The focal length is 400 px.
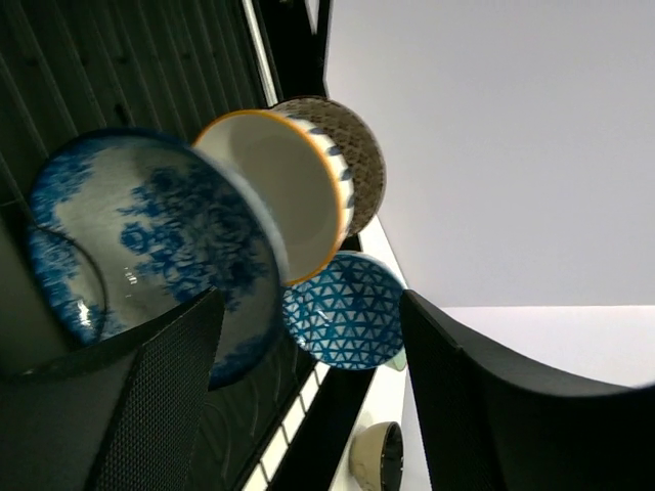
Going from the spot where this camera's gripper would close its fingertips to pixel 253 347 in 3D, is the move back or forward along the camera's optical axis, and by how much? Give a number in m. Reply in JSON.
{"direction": "forward", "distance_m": 0.034}

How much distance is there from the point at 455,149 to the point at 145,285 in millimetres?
536

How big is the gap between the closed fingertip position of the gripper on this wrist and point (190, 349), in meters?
0.049

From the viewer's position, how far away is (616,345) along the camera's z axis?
819 mm

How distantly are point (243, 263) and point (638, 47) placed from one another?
1.759 ft

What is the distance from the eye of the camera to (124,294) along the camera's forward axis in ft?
0.662

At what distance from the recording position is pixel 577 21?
1.474ft

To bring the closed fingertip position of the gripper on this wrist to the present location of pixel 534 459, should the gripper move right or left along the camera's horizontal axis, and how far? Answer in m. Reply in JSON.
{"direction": "right", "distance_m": 0.036}

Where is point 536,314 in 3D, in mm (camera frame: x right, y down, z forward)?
(487, 154, 919)

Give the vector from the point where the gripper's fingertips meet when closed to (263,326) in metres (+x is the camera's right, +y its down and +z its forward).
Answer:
(-0.022, 0.018, 0.033)

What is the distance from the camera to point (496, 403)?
6.4cm

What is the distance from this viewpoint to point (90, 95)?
230 mm

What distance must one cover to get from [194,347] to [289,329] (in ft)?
0.875

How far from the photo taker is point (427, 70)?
20.87 inches

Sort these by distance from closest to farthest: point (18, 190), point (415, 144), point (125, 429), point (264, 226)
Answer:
point (125, 429)
point (264, 226)
point (18, 190)
point (415, 144)

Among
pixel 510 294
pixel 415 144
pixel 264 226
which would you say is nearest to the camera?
pixel 264 226

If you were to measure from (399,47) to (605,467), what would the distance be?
1.808 ft

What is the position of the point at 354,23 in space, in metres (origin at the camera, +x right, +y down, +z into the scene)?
(0.036, -0.283, 0.500)

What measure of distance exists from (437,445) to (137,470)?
0.070 metres

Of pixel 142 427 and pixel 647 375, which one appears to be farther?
pixel 647 375

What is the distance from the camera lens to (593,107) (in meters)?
0.523

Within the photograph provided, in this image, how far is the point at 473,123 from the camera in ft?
1.897

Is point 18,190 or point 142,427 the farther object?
point 18,190

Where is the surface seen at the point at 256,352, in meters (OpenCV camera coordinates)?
(-0.032, 0.047, 0.182)

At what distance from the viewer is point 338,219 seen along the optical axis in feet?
0.744

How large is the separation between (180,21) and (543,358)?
90.4 centimetres

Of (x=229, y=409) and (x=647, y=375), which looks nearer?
(x=229, y=409)
